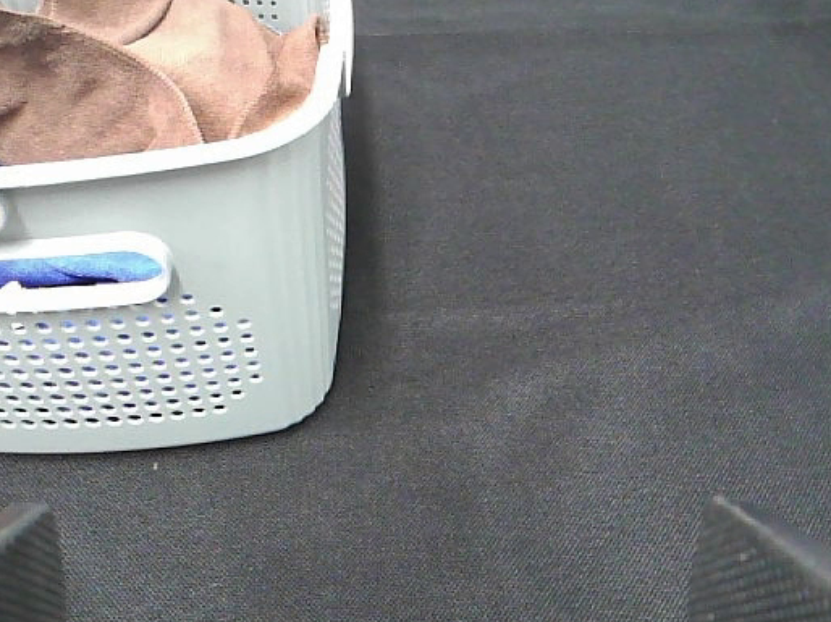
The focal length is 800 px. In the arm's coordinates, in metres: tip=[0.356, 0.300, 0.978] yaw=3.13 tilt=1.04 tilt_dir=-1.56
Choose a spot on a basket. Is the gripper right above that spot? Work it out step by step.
Basket: at (253, 270)
Going straight down, the gripper lands: below the picture
Gap right in the picture ~ -0.053 m
Gap up in the picture ~ 0.177 m
Picture right, in the arm's axes = (cos(yaw), sin(yaw)) = (cos(3.13), sin(3.13)) = (-1.000, 0.012)
Picture up, in the arm's axes = (-sin(yaw), cos(yaw)) = (-0.012, -1.000)
Move = gap right * picture right + gap up * picture up = -0.053 * (-1.000, 0.012) + 0.177 * (-0.012, -1.000) = (0.051, -0.178) m
Target = tip + move = (0.356, 0.300) + (0.051, -0.178) = (0.407, 0.122) m
Distance to move = sqrt(0.051**2 + (-0.178)**2) = 0.185 m
Lined up (within 0.02 m)? 0.185 >= 0.02, so no
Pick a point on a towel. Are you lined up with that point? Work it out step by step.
Towel: at (107, 70)
Going straight down, the gripper lands: below the picture
Gap right in the picture ~ -0.155 m
Gap up in the picture ~ 0.356 m
Picture right, in the arm's axes = (cos(yaw), sin(yaw)) = (cos(3.13), sin(3.13)) = (-1.000, 0.012)
Picture up, in the arm's axes = (-sin(yaw), cos(yaw)) = (-0.012, -1.000)
Move = gap right * picture right + gap up * picture up = -0.155 * (-1.000, 0.012) + 0.356 * (-0.012, -1.000) = (0.151, -0.358) m
Target = tip + move = (0.356, 0.300) + (0.151, -0.358) = (0.507, -0.058) m
Distance to move = sqrt(0.151**2 + (-0.358)**2) = 0.389 m
Lined up (within 0.02 m)? 0.389 >= 0.02, so no
